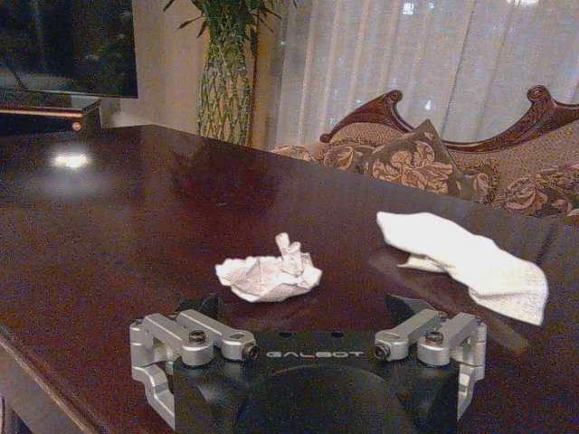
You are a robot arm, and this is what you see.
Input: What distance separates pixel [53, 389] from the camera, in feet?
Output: Estimated at 0.5ft.
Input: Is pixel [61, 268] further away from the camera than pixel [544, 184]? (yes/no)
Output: no
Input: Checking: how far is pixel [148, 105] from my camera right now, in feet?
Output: It's roughly 8.5ft from the lens.
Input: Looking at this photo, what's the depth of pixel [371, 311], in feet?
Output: Roughly 0.8ft.
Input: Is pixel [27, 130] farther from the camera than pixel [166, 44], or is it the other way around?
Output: Pixel [166, 44] sits farther back.
